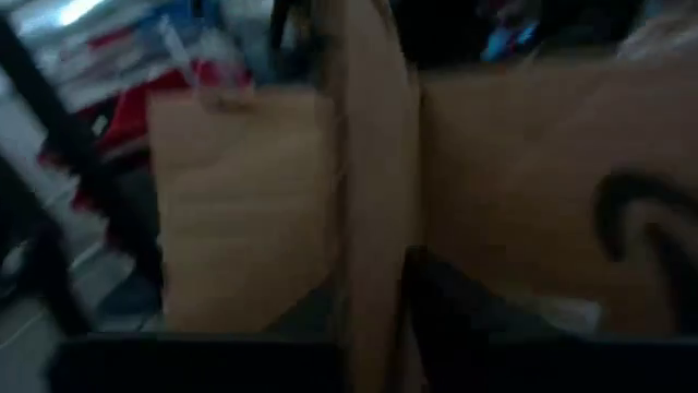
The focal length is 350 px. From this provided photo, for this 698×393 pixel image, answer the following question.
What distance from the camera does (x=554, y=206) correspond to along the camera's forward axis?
140mm

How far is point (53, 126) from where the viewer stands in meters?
0.39

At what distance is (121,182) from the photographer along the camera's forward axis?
45.8cm

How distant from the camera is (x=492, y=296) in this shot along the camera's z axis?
2.84 inches

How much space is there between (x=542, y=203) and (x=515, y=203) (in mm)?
10

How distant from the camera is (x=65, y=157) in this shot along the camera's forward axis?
0.41 m

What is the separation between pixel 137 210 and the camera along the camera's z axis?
47.3cm

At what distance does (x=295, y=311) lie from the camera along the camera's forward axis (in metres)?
0.07

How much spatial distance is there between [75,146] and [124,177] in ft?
0.23

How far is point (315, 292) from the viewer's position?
0.241 feet

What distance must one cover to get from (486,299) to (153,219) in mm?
518

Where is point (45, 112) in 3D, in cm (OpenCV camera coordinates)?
(-34.1, -9.4, 38.7)

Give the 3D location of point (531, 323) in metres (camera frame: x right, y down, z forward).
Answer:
(0.031, 0.022, 0.062)

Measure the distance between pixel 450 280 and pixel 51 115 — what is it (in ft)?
1.59

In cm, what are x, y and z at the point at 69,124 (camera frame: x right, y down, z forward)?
(-32.4, -8.4, 39.9)

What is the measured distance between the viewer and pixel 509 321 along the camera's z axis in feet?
0.20
